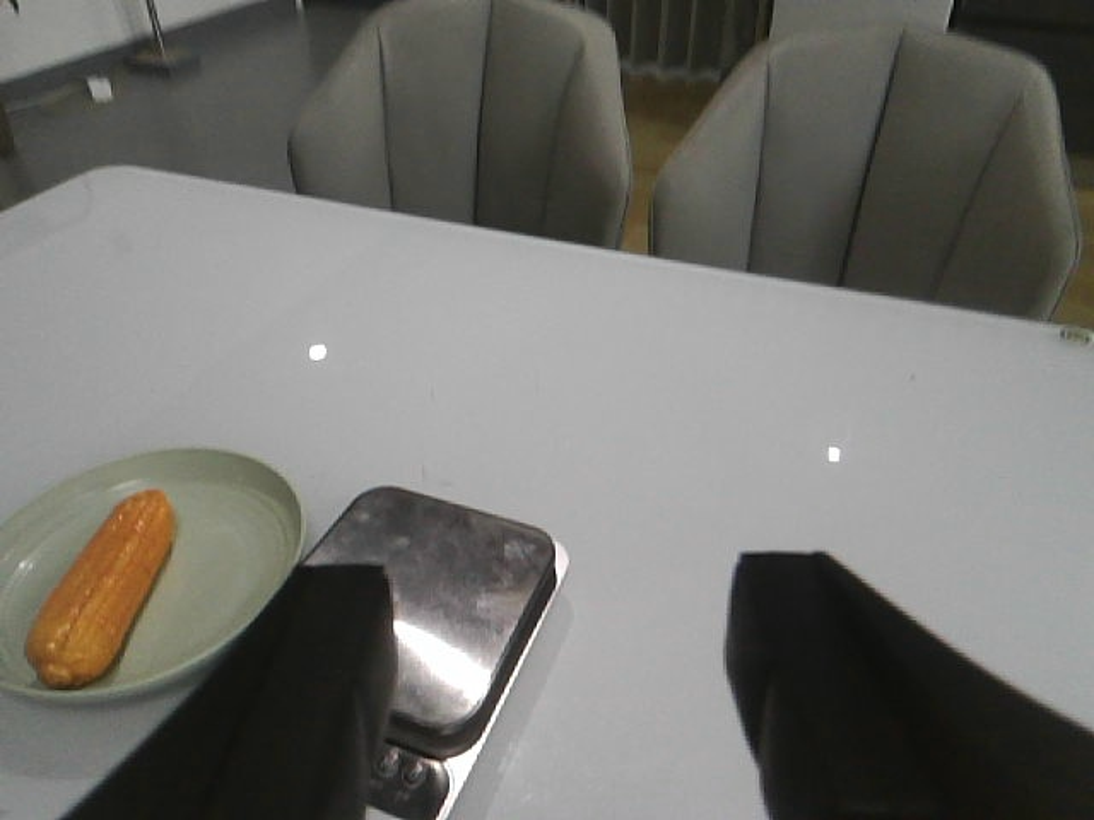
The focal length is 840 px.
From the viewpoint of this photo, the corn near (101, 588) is 46.6 cm away.
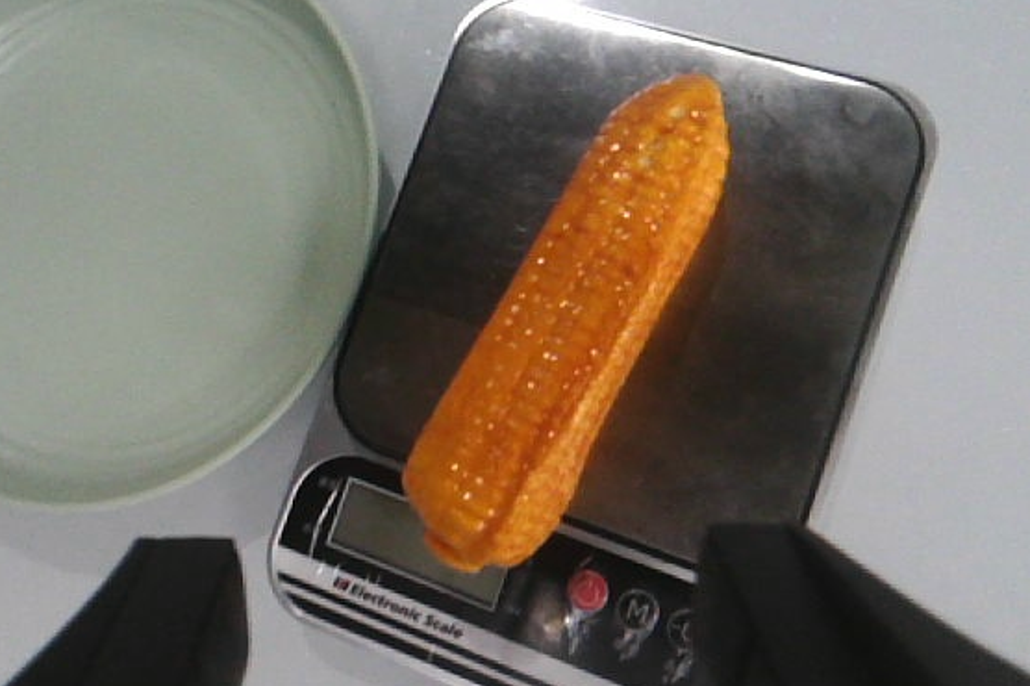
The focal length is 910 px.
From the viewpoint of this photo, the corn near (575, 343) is 21.8 cm away.
